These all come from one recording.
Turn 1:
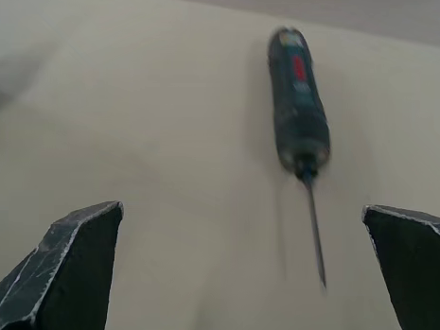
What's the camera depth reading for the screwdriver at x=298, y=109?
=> 266 mm
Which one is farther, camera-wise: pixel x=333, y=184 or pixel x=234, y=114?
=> pixel x=234, y=114
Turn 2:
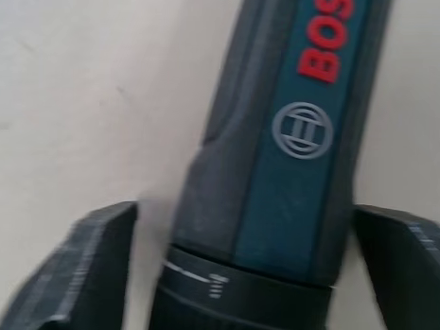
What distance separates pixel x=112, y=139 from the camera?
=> 104 mm
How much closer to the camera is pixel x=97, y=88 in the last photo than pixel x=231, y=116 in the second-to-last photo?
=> 193 mm
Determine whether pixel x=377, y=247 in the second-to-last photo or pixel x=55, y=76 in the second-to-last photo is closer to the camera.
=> pixel x=377, y=247 in the second-to-last photo
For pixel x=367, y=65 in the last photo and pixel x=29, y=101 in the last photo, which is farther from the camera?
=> pixel x=29, y=101 in the last photo
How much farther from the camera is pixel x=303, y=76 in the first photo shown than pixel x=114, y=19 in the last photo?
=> 184 mm
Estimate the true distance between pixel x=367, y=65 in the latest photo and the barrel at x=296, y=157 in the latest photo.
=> 27 mm
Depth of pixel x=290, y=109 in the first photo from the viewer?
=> 268 mm
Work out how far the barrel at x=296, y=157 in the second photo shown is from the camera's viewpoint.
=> 77 mm
